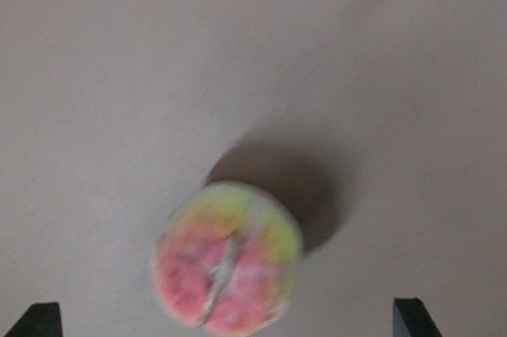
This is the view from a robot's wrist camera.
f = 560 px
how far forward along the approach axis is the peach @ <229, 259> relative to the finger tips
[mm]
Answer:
around 102 millimetres
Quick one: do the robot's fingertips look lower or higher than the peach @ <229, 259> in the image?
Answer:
lower
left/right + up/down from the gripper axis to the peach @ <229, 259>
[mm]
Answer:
left by 6 millimetres, down by 25 millimetres
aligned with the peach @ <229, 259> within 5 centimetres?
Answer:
yes
